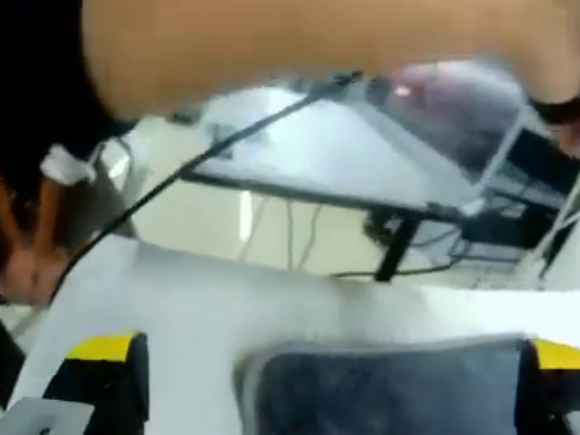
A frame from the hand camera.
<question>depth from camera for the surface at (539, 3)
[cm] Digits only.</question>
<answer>6.4</answer>
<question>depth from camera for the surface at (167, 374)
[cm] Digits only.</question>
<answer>19.3</answer>
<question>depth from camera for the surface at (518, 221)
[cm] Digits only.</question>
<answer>184.1</answer>
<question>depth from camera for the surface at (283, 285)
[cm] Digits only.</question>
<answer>31.3</answer>
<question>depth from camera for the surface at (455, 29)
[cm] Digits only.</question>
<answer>7.6</answer>
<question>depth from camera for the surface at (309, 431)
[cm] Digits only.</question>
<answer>18.0</answer>
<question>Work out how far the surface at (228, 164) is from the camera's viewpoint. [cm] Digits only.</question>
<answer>21.5</answer>
